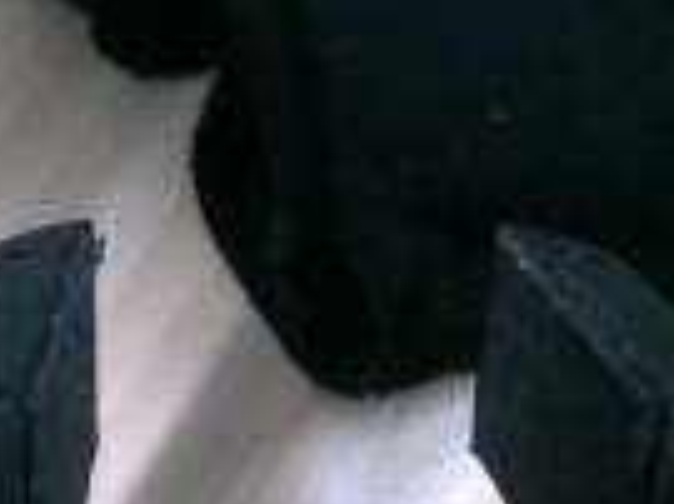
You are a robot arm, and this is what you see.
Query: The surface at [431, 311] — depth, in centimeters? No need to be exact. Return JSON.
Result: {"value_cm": 13}
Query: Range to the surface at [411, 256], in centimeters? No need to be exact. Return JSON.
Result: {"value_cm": 13}
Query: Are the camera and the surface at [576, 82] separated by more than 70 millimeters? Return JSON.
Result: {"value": true}
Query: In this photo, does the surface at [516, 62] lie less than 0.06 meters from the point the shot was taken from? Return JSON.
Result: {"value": false}
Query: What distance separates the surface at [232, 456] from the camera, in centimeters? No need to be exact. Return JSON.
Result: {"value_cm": 13}
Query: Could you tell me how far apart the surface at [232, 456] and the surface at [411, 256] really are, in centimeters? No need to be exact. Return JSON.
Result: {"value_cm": 3}
